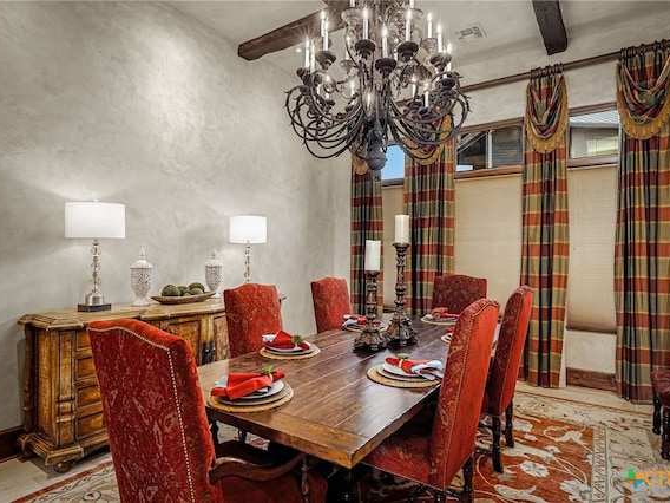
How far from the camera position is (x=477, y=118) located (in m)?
4.03

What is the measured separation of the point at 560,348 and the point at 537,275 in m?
0.67

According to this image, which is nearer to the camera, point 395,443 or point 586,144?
point 395,443

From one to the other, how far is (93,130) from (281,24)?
181 cm

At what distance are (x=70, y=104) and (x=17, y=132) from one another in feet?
1.26

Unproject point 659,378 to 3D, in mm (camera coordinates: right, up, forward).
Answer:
(2035, -793, 2474)

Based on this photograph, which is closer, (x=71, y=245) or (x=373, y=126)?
(x=373, y=126)

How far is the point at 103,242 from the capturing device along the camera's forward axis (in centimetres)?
292

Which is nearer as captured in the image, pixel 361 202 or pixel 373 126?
pixel 373 126

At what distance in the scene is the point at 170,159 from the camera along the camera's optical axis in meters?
3.37

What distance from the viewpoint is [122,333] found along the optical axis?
1.10 m

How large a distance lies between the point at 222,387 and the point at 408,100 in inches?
74.5

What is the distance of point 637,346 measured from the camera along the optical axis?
320 cm

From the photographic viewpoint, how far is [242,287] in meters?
2.39

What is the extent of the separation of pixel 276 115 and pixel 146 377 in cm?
380

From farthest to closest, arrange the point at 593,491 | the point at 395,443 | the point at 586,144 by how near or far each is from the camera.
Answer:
the point at 586,144, the point at 593,491, the point at 395,443

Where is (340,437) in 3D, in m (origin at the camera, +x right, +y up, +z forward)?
(0.02, -0.54, 1.18)

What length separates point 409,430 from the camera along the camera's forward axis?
1.73m

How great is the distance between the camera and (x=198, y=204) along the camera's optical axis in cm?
361

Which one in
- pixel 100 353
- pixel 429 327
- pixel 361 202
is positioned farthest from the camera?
pixel 361 202

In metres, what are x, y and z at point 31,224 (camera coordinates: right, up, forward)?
(-1.89, 0.17, 2.58)

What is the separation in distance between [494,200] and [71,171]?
11.7ft

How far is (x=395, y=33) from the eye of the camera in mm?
2272
